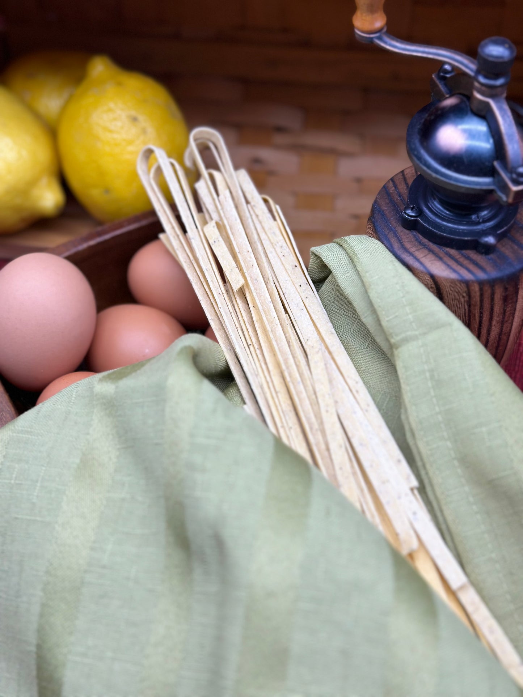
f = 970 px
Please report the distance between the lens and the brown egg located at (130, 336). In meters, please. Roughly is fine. That's 0.44 m.
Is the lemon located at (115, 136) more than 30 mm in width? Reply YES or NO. YES
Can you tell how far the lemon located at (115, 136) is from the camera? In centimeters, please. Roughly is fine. That's 49 cm.
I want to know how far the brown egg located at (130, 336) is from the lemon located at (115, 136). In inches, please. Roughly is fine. About 4 in, straight-line.
